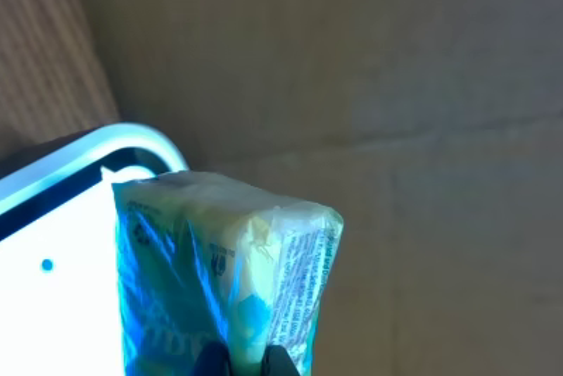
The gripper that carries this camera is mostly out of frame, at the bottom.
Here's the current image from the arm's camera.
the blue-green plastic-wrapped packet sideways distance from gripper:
5 mm left
